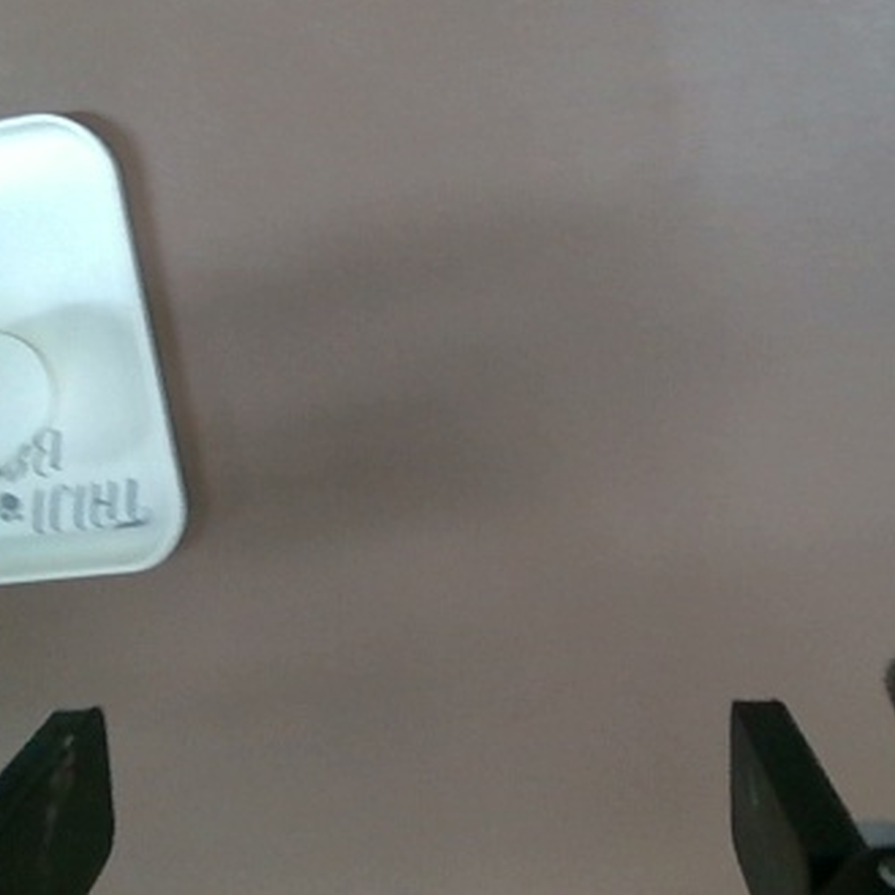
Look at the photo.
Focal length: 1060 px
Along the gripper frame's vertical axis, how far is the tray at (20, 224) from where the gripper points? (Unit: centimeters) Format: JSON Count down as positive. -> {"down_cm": -7.4}
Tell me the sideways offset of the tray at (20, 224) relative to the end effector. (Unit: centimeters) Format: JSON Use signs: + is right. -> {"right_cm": -20.6}
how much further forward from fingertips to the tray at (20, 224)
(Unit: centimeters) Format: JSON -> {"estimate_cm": 34.2}
